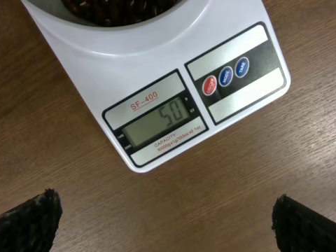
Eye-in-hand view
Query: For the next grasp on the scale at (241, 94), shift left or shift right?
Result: right
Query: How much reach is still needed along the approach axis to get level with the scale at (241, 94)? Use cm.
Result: 10.5
